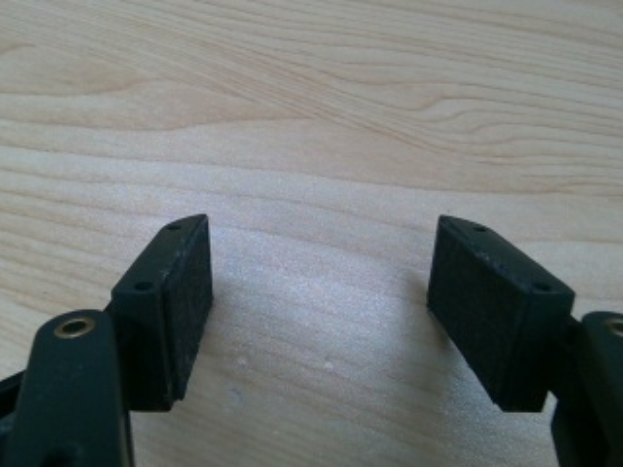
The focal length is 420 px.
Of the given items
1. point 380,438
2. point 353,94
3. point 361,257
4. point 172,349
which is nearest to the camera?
point 172,349

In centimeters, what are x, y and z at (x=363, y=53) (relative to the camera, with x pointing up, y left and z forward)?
(6.6, -1.9, 15.5)

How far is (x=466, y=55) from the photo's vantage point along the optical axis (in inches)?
6.18

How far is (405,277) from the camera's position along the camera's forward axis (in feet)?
0.38

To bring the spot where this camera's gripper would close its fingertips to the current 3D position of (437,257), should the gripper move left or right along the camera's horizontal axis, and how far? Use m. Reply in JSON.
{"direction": "right", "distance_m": 0.025}

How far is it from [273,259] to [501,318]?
2.35 inches

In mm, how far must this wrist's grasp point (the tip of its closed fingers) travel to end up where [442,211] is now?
40

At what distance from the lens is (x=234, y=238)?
0.12 metres

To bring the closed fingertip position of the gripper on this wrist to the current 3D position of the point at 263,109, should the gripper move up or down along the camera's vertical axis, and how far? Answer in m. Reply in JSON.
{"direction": "up", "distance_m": 0.047}

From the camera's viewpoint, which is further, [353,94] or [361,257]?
[353,94]

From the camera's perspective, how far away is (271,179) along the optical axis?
0.13m

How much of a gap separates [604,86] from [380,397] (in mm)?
135

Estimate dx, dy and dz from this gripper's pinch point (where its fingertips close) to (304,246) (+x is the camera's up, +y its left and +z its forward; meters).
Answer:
(0.003, 0.004, 0.005)

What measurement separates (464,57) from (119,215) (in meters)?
0.13

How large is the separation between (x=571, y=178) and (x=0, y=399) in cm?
15.1

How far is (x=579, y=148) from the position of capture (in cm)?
13.9

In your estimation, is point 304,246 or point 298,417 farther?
point 304,246

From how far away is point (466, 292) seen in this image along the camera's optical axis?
0.08 metres

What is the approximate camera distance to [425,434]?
9.7cm

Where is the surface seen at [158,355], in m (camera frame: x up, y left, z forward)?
(-0.020, 0.025, 0.067)

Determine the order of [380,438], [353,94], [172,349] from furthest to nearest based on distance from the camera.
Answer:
[353,94] → [380,438] → [172,349]

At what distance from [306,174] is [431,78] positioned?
0.06 metres

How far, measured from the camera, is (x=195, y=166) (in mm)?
128

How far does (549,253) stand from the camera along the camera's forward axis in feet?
0.40

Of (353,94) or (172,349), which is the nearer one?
(172,349)

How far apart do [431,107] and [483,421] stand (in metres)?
0.10

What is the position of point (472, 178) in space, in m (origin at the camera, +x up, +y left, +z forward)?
(0.017, -0.049, 0.131)
